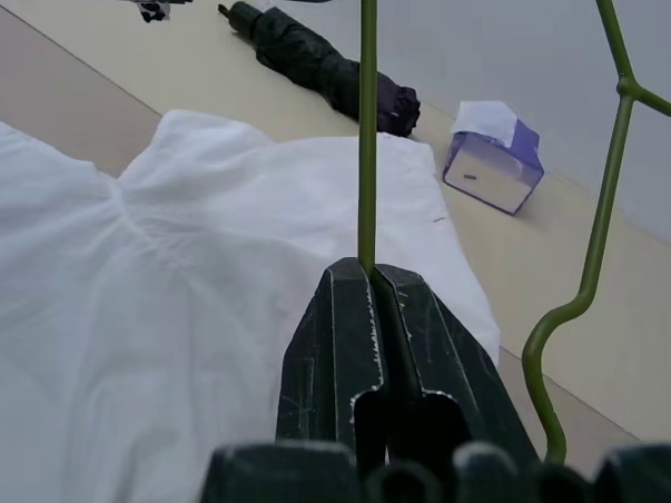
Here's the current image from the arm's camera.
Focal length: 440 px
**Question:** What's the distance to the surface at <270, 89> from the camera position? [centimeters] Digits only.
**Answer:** 53.7

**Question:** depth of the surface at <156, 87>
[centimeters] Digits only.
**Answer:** 44.5

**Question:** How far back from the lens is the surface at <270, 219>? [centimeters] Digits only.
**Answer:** 33.6

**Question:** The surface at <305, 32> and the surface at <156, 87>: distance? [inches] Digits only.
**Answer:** 8.1

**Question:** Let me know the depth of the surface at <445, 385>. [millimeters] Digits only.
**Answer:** 60

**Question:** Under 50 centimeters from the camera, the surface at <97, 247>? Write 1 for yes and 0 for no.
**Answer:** 1

